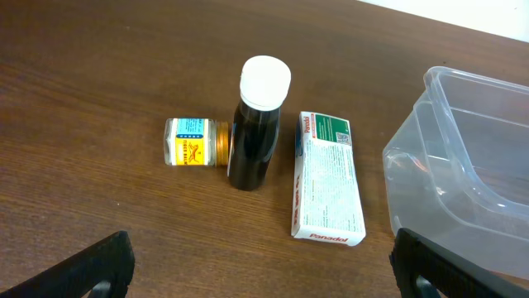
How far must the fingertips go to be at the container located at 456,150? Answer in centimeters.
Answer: Roughly 15.0 cm.
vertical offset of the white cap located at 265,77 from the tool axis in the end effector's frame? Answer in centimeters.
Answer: Up 4.0 cm.
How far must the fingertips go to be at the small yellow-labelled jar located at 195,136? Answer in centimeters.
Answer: Roughly 13.5 cm.
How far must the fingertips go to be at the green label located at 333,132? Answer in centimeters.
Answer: Roughly 18.1 cm.
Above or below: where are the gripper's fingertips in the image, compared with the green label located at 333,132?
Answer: Below.
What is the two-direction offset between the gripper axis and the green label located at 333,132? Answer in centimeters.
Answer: Right 6.5 cm, down 2.6 cm.
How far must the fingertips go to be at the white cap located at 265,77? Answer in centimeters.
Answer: Roughly 10.1 cm.
